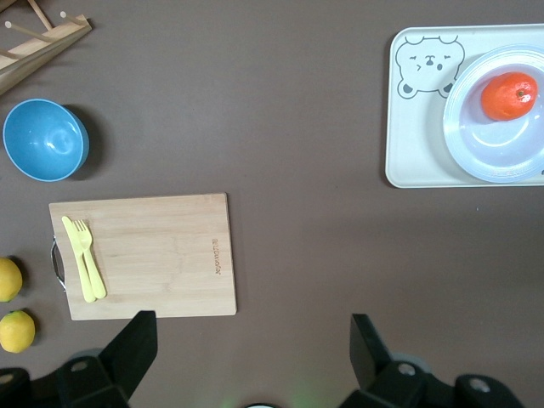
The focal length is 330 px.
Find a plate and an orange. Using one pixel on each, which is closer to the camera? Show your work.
Plate: pixel (495, 150), depth ≈ 57.8 cm
Orange: pixel (508, 97), depth ≈ 50.8 cm
Comparison: 50.8 < 57.8
Closer to the camera: orange
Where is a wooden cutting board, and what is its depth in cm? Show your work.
Location: (161, 248)
Edge pixels: (63, 262), (230, 254)
Size in the image = √((230 - 63)² + (262 - 254)²) = 167 px
Real size ≈ 32.3 cm
Depth = focal length · real size / size in the image = 330 · 32.3 / 167 = 63.8 cm
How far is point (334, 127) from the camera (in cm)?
58.0
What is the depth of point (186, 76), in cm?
56.8
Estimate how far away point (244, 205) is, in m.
0.611
